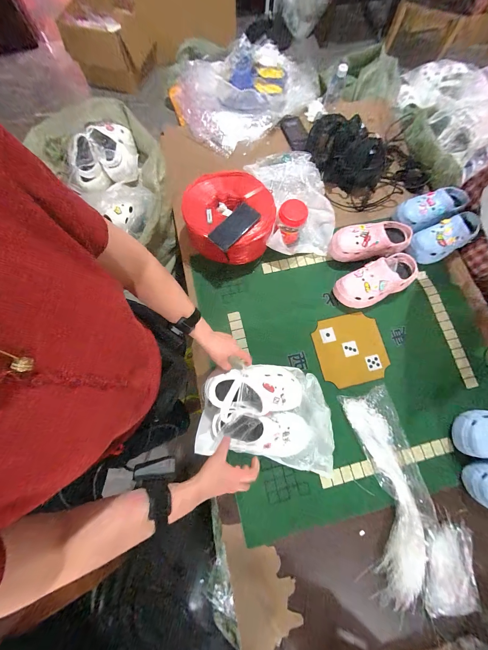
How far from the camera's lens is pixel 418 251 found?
79.4 centimetres

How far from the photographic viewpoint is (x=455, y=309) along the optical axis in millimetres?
811

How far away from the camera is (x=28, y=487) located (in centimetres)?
20.6

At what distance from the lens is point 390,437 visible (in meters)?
0.656

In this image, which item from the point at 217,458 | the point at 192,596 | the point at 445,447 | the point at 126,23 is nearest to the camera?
the point at 217,458

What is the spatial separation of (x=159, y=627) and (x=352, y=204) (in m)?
1.676

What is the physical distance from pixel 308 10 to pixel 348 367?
8.575ft

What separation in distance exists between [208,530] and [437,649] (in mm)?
692

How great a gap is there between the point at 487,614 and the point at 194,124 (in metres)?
1.757

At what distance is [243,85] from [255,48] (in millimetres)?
222

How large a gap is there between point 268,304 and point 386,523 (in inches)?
27.31

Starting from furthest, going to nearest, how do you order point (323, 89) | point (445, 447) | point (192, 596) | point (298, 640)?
point (323, 89) → point (192, 596) → point (445, 447) → point (298, 640)

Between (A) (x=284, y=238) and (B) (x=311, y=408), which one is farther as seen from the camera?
(A) (x=284, y=238)

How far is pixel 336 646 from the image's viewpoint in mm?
563

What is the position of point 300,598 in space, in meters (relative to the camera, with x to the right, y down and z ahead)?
(0.143, 0.694, 0.604)

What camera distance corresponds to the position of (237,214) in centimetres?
74.7

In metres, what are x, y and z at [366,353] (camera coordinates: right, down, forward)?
(0.390, 0.089, 0.755)

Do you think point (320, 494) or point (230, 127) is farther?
point (230, 127)

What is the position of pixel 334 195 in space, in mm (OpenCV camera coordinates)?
(342, -492, 904)

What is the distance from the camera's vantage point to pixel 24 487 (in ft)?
0.668

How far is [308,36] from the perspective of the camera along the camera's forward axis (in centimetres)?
184.7

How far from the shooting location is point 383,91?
1076 mm
